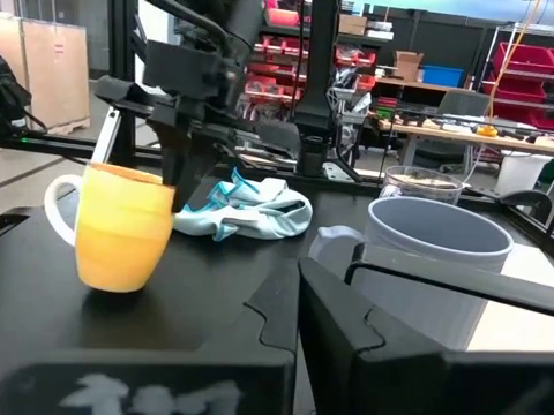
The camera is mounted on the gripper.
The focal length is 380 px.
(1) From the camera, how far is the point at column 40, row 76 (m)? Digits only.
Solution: 3.08
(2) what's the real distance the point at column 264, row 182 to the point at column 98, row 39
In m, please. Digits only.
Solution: 3.91
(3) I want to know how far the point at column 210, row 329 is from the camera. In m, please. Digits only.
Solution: 0.31
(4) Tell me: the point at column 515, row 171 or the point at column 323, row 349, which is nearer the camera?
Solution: point at column 323, row 349
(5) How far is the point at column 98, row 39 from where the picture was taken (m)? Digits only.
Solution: 3.64
